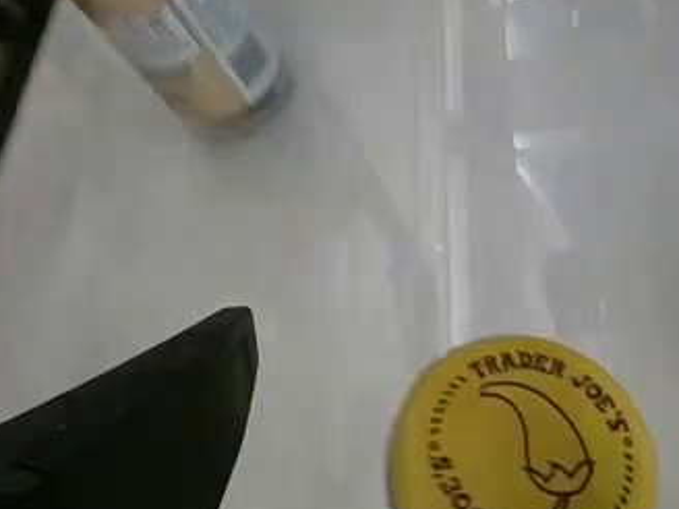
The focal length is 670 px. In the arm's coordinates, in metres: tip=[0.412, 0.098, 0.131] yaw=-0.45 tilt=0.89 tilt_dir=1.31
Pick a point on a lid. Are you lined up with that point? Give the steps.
Lid: at (522, 464)
Going straight down, the gripper lands at: (511, 374)
Error right in the picture ~ 0.002 m
Error up in the picture ~ -0.017 m
Picture right, in the arm's axes = (cos(yaw), sin(yaw)) = (cos(-0.45), sin(-0.45)) = (0.900, -0.435)
Picture up, in the arm's axes = (-sin(yaw), cos(yaw)) = (0.435, 0.900)
Move = error right * picture right + error up * picture up = 0.002 * (0.900, -0.435) + (-0.017) * (0.435, 0.900) = (-0.006, -0.016) m
New position = tip + move = (0.412, 0.098) + (-0.006, -0.016) = (0.406, 0.082) m
Distance to move = sqrt((-0.006)**2 + (-0.016)**2) = 0.017 m
Lined up (within 0.02 m)? 0.017 < 0.02, so yes
